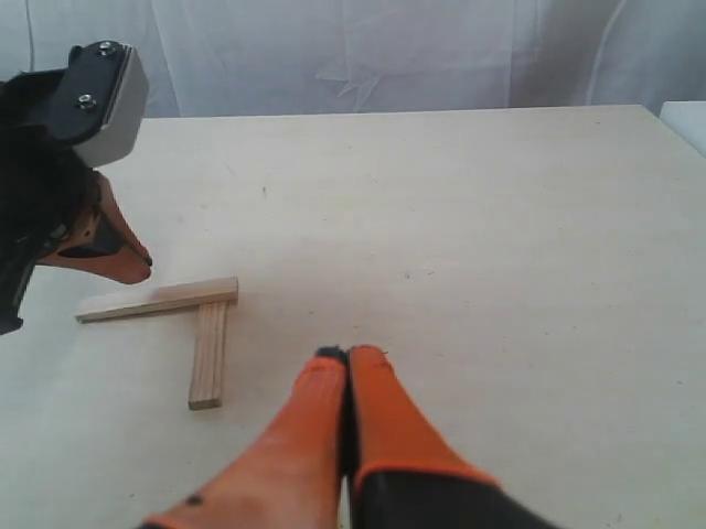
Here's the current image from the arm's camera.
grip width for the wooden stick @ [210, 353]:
0.019 m.
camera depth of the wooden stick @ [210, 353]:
0.347 m.
